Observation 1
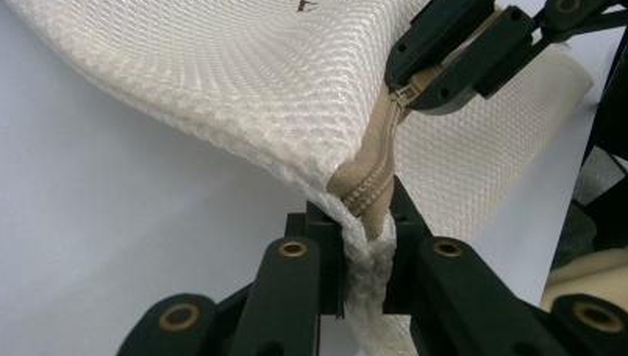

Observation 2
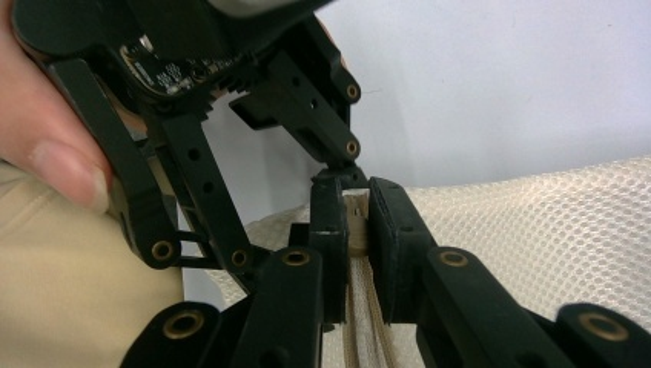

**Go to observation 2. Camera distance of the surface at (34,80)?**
About 3.2in.

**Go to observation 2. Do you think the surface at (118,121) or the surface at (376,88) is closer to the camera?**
The surface at (118,121), by the look of it.

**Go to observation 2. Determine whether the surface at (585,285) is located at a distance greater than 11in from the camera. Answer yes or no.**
no

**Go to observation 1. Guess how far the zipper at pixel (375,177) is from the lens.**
The camera is 2.9in from the zipper at pixel (375,177).

